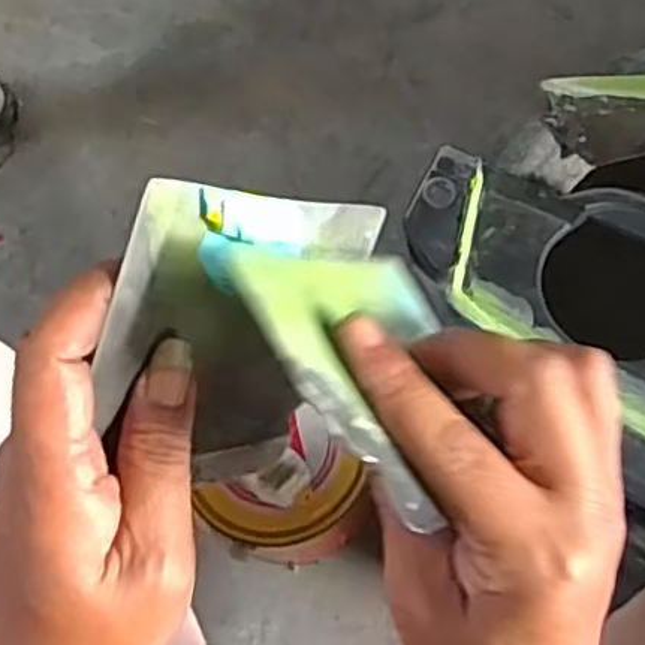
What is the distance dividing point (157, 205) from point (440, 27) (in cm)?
83.3

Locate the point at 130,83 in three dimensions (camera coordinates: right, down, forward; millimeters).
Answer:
(-216, -274, 1019)

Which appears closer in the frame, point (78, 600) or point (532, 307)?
point (78, 600)

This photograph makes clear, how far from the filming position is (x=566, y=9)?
1022mm

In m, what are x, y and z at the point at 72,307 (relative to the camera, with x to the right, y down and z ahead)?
(-0.076, -0.005, 0.281)

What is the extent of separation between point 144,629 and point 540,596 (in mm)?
130

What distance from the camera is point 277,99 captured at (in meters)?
0.996

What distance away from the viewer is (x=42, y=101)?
1.013 m

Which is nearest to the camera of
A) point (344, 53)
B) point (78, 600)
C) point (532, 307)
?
point (78, 600)

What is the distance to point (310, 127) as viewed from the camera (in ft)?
3.228

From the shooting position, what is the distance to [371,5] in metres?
1.041

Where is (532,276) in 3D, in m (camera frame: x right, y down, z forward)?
(0.165, -0.037, 0.680)

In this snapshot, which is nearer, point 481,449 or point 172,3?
point 481,449

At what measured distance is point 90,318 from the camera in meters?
0.282

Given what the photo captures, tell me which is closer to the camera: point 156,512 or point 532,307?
point 156,512

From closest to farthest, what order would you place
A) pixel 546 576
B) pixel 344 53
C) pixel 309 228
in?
pixel 546 576 < pixel 309 228 < pixel 344 53

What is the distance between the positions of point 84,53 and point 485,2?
1.555 feet

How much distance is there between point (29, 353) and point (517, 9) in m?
0.903

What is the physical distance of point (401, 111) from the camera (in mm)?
985

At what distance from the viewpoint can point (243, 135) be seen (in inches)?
39.31

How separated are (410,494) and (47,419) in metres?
0.112

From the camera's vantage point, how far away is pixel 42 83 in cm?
101.7

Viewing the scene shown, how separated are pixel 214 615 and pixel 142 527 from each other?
55.4 centimetres
